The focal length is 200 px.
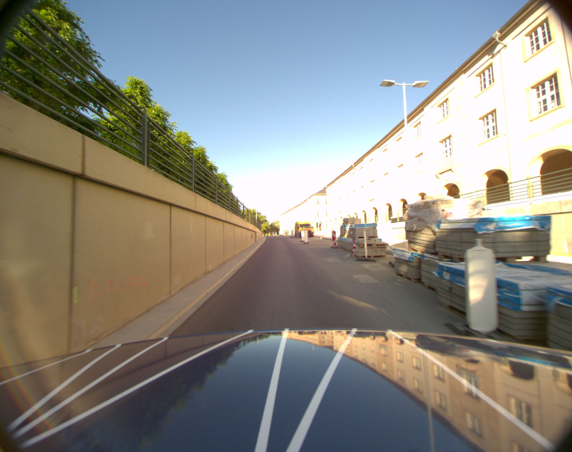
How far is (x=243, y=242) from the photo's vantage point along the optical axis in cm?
1278

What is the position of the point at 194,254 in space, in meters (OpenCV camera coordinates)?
(-2.58, 0.73, 5.62)

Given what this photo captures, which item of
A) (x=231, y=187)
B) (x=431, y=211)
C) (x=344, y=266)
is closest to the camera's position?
(x=431, y=211)

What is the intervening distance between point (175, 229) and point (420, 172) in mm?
26150

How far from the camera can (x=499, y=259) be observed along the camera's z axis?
3.19m

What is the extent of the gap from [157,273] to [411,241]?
571 centimetres

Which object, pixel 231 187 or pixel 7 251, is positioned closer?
pixel 7 251

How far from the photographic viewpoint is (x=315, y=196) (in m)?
68.5

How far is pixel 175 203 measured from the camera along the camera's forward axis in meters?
4.50

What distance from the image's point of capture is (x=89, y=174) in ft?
8.22

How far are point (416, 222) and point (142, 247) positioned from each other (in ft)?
18.9

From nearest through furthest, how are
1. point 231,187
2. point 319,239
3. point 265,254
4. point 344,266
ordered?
point 344,266 → point 265,254 → point 319,239 → point 231,187

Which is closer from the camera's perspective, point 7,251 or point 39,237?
point 7,251

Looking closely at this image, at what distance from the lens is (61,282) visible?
7.40 feet

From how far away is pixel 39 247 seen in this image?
81.7 inches

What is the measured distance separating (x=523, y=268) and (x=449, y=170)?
19692 mm

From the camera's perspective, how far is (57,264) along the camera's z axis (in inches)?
87.4

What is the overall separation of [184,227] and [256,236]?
50.0 ft

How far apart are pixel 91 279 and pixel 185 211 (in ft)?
8.40

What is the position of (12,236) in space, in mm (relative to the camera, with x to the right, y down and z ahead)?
(-2554, 80, 1864)

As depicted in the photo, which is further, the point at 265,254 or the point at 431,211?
the point at 265,254

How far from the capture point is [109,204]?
290 cm

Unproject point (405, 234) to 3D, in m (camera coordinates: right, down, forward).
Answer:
(3.00, 0.15, 5.09)
